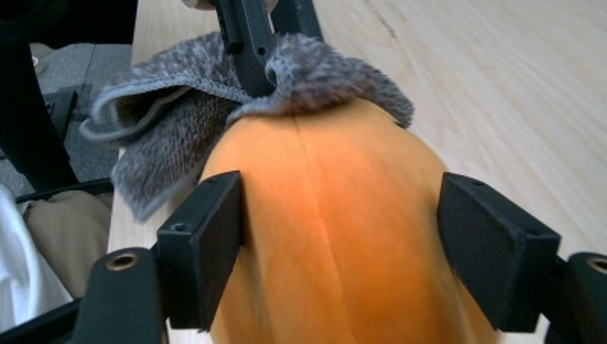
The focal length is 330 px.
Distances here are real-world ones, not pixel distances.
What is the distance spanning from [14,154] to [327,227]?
0.488 meters

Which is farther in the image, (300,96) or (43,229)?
(43,229)

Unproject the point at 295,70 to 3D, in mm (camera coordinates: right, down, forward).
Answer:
(-2, -33, 107)

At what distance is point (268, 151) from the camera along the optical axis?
107 mm

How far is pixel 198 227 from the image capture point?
2.63 inches

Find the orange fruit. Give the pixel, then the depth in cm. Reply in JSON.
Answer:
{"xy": [327, 236], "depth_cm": 8.2}

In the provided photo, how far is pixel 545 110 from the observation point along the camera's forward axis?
273 mm

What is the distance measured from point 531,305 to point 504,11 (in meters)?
0.416

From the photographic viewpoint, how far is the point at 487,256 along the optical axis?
71 mm

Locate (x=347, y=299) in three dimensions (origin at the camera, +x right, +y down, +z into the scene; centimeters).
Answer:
(1.2, 3.4, 8.8)

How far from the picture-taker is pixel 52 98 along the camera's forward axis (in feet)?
4.188

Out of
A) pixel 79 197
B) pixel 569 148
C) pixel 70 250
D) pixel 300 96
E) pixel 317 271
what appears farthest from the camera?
pixel 79 197

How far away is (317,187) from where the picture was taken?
0.300 ft

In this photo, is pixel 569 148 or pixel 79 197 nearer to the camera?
pixel 569 148

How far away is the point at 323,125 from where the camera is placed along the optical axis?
0.116 metres

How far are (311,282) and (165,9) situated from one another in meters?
0.401

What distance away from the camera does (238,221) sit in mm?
89

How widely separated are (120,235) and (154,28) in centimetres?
24.9
